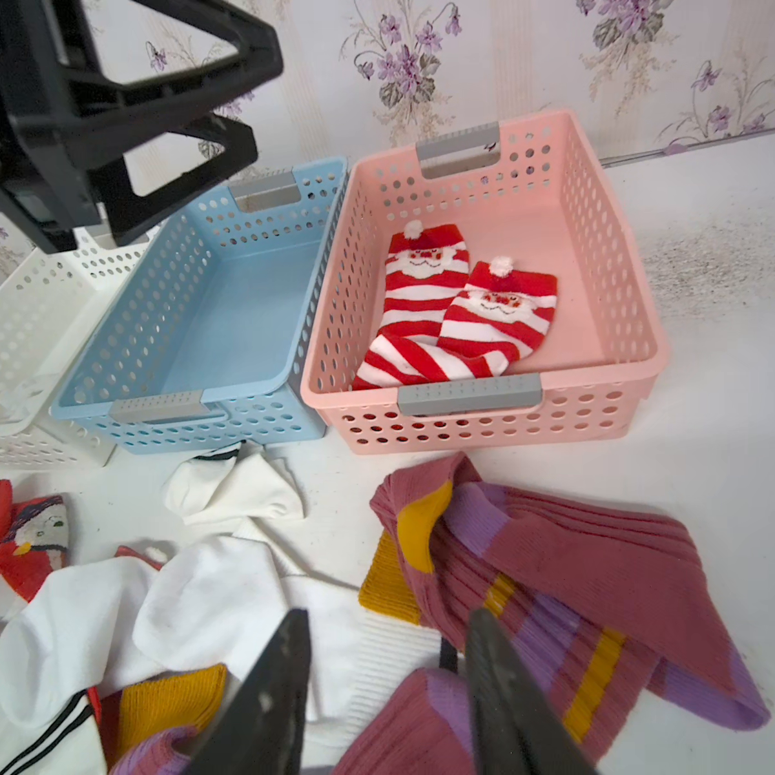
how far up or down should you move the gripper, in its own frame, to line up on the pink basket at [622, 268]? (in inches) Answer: 1in up
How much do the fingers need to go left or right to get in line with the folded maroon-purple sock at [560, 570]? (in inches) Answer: 4in to the right
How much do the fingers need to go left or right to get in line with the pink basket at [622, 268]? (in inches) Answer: 6in to the right
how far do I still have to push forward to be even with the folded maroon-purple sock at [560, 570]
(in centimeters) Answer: 10cm
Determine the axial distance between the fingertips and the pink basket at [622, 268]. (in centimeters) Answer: 22cm
